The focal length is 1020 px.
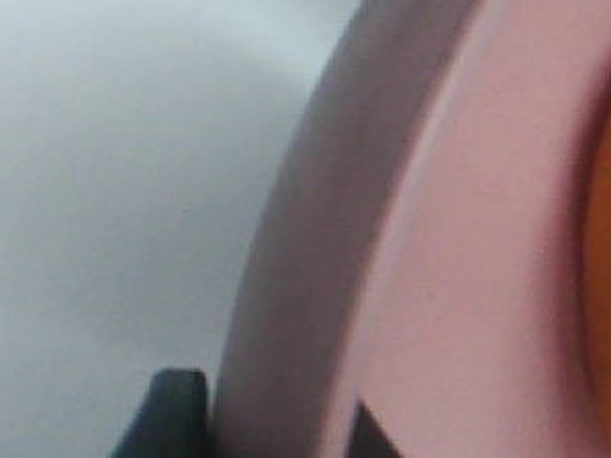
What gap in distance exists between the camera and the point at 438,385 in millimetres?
136

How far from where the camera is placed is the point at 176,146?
0.305 meters

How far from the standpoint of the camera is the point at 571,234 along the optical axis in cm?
15.2

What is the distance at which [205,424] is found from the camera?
102 millimetres

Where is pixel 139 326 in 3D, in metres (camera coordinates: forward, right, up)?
(0.306, -0.050, -0.029)

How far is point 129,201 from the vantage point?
0.296m

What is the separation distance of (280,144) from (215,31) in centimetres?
4.6

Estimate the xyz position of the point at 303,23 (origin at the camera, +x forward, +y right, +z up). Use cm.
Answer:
(33.2, -0.1, 6.7)

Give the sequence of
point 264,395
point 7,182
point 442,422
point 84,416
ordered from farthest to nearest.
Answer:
point 84,416 > point 7,182 > point 442,422 > point 264,395

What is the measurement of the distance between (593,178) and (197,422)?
77 millimetres

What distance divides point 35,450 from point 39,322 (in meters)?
0.037

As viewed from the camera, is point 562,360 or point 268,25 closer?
point 562,360

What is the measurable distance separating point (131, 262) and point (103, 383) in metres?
0.036

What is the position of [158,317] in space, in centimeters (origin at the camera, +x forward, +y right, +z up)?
(31.0, -4.5, -2.7)

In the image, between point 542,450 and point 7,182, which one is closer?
point 542,450

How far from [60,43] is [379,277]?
0.690 feet

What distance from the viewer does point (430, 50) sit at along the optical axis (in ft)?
0.281

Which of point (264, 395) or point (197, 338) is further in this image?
point (197, 338)

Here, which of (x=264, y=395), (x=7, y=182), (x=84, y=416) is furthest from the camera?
(x=84, y=416)

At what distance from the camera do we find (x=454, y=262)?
13.6 cm

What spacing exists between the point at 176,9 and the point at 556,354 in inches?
7.18

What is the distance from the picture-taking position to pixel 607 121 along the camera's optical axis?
15.1 centimetres

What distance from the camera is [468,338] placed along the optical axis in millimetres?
140
